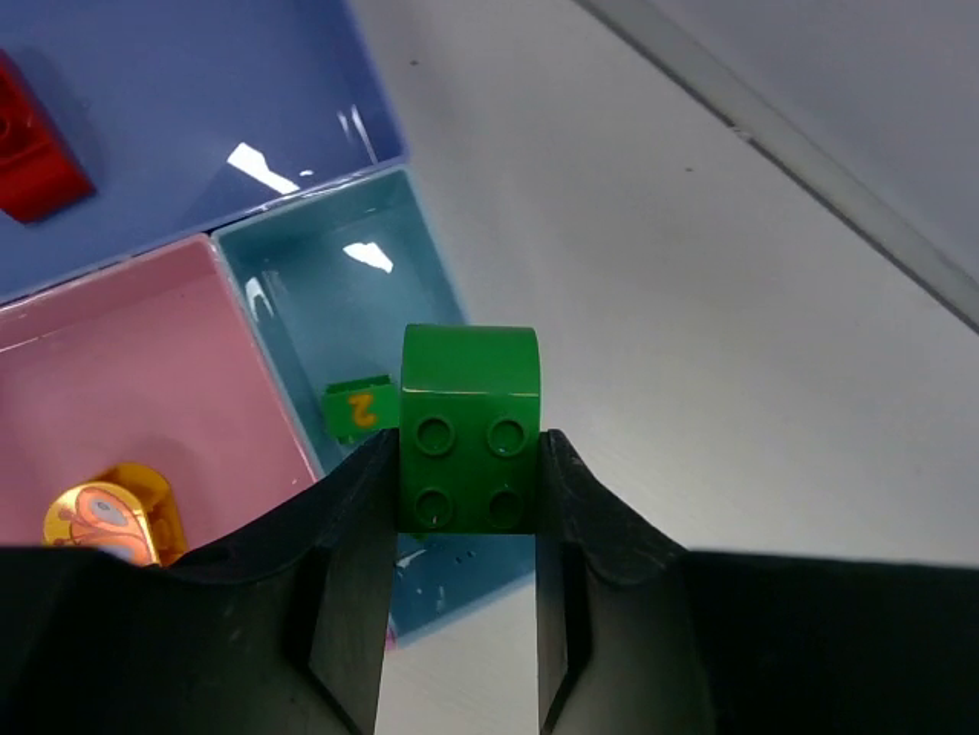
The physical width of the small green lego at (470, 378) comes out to 3.0 cm.
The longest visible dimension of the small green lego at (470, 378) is 4.6 cm.
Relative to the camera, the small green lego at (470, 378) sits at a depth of 12.9 cm.
